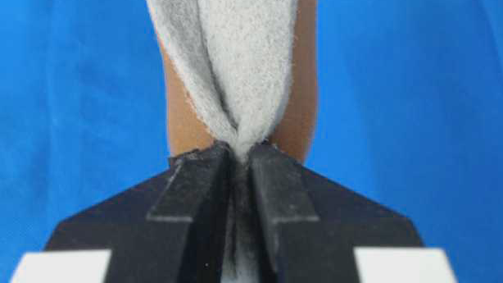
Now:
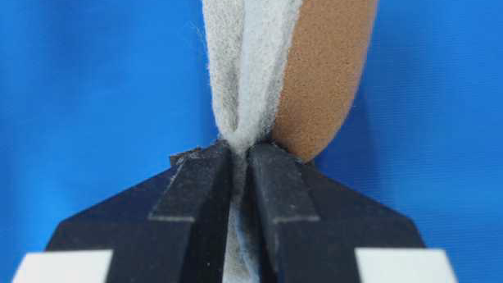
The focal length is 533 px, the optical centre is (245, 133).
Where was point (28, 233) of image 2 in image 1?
out of view
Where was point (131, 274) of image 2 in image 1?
on the gripper
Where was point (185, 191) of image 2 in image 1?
on the gripper
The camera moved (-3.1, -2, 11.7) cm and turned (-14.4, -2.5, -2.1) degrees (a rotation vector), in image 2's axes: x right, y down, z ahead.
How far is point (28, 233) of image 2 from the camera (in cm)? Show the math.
Match in image 1: out of view, so can't triangulate
Estimated depth ≈ 18.2 cm
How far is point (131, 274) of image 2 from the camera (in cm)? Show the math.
Match in image 1: it moves with the camera, so can't triangulate
Estimated depth ≈ 7.0 cm
